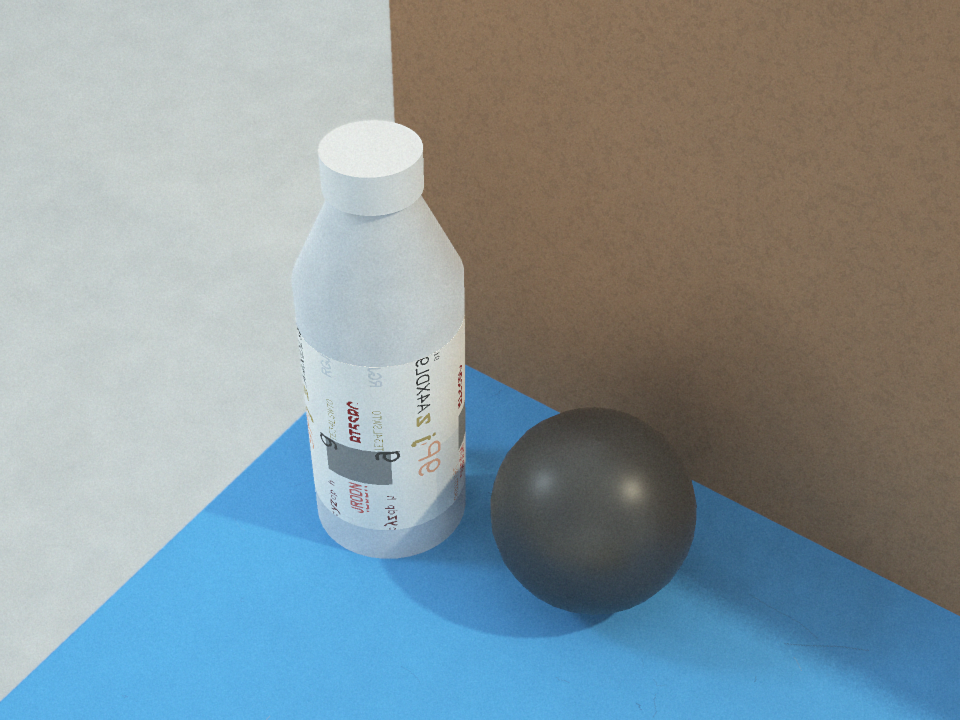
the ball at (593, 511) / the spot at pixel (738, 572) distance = 83mm.
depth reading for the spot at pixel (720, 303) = 438mm.
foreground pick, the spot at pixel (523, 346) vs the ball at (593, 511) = The ball at (593, 511).
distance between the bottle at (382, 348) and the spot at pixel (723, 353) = 120mm.
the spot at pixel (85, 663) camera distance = 433mm.
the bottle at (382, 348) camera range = 402mm.
